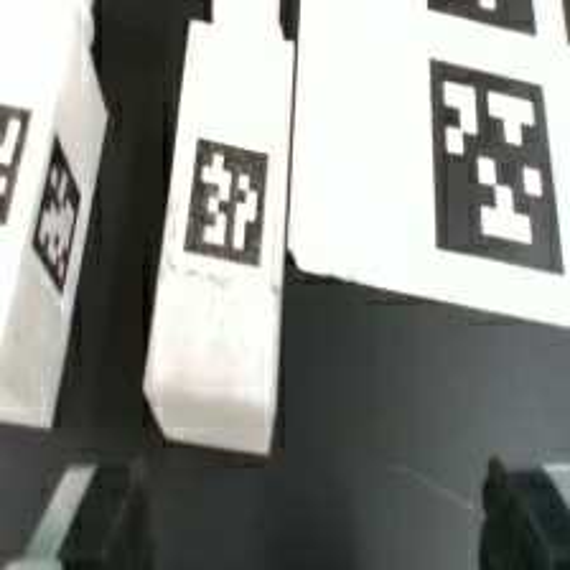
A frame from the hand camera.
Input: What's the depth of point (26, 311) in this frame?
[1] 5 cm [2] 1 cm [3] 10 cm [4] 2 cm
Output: 3
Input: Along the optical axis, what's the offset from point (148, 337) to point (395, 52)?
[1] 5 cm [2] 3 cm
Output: 2
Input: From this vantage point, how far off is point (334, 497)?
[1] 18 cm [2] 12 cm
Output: 2
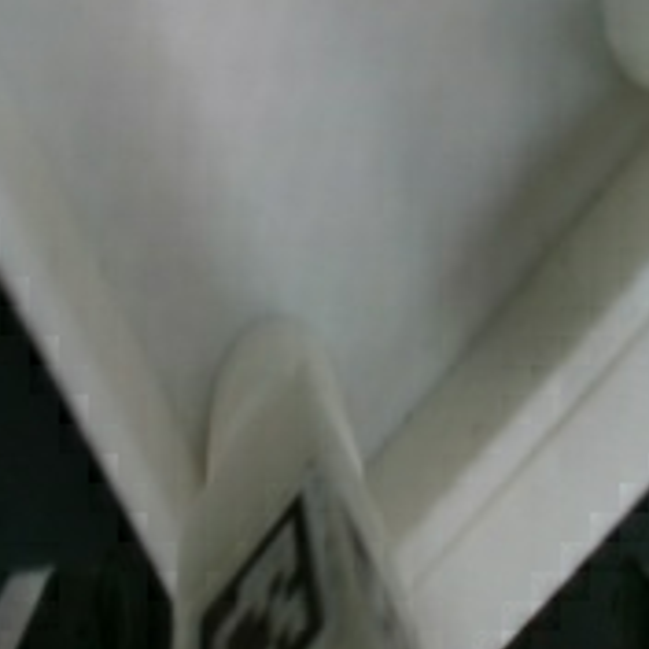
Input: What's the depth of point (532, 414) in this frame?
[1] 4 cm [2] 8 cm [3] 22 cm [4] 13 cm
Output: 4
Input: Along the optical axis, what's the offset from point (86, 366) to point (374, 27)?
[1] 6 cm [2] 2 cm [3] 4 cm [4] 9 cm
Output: 2
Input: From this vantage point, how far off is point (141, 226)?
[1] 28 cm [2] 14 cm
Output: 2
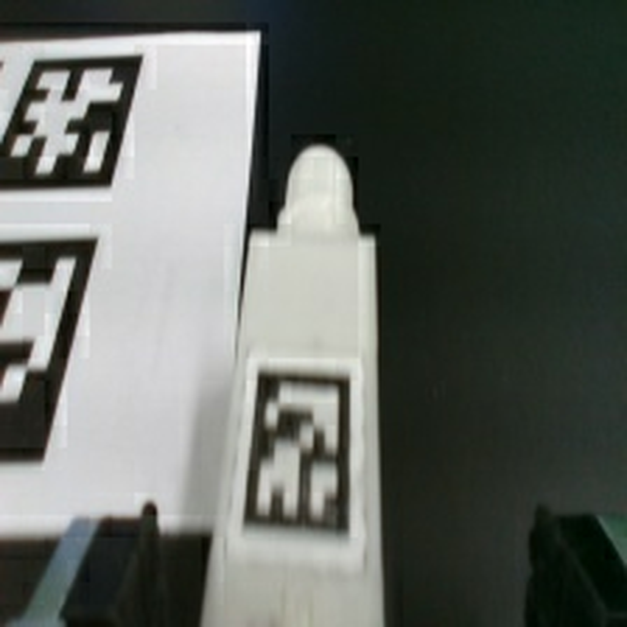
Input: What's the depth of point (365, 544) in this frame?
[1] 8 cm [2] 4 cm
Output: 1
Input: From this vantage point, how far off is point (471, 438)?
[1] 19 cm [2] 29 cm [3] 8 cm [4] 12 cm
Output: 4
